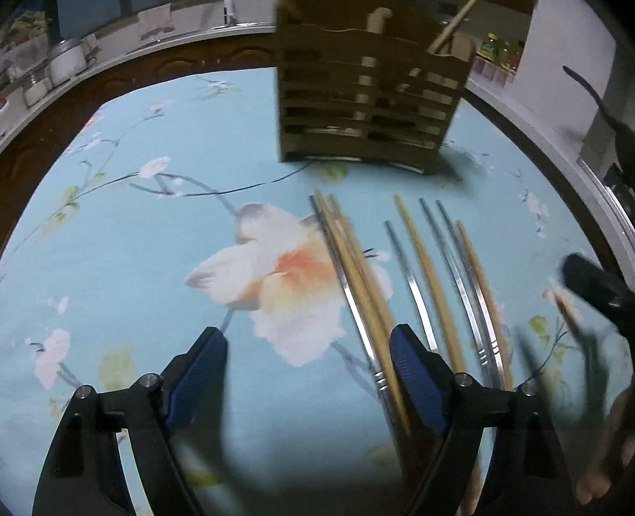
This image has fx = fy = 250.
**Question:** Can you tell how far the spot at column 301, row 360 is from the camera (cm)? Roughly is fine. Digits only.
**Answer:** 11

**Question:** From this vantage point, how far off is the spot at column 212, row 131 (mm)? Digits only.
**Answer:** 216

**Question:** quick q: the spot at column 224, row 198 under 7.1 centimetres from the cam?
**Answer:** nope

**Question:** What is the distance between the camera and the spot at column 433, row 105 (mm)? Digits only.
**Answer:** 154

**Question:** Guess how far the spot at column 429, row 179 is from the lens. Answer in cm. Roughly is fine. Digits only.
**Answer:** 20

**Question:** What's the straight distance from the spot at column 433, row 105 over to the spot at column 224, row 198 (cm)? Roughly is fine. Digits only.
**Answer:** 17

